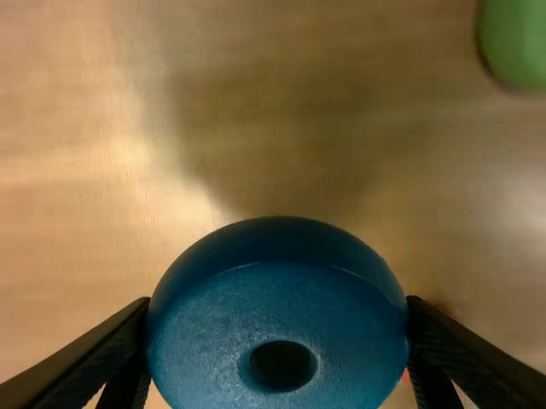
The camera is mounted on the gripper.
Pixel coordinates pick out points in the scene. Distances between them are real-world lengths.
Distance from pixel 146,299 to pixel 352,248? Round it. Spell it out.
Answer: five centimetres
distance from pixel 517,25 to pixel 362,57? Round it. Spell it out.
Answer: four centimetres
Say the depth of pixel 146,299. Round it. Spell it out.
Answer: eight centimetres
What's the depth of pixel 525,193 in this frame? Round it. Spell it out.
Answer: fourteen centimetres
